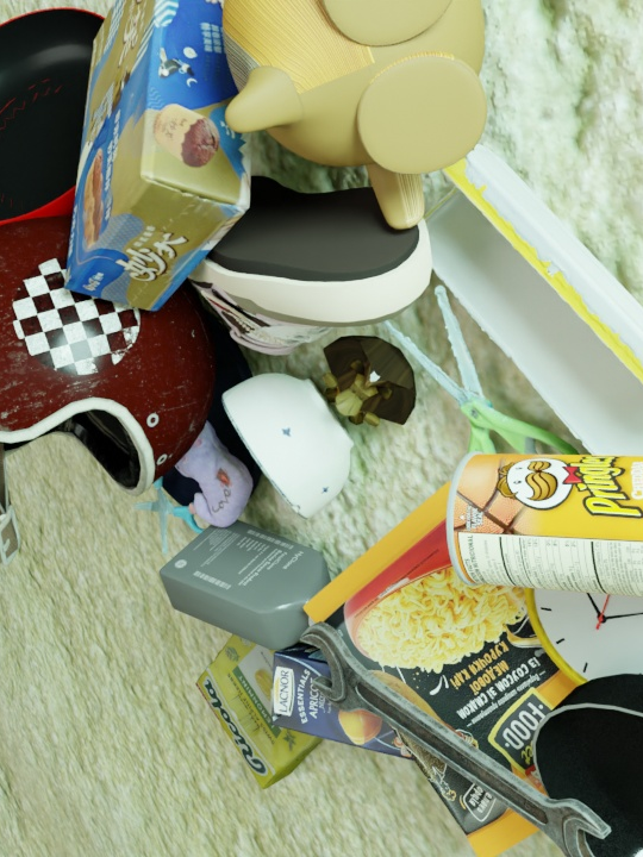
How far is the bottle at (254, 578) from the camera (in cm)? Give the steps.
Edge pixels: (166, 562), (309, 624)
Actual span ≈ 12.6 cm
Span in pixels = √((309 - 166)² + (624 - 562)²) = 156 px
Focal length ≈ 1090 px
Distance from the camera = focal length · actual span / span in pixels = 1090 · 12.6 / 156 = 88.0 cm
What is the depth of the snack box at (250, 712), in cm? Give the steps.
Edge pixels: (221, 648), (295, 767)
Actual span ≈ 12.3 cm
Span in pixels = √((295 - 221)² + (767 - 648)²) = 140 px
Distance from the camera = focal length · actual span / span in pixels = 1090 · 12.3 / 140 = 95.8 cm
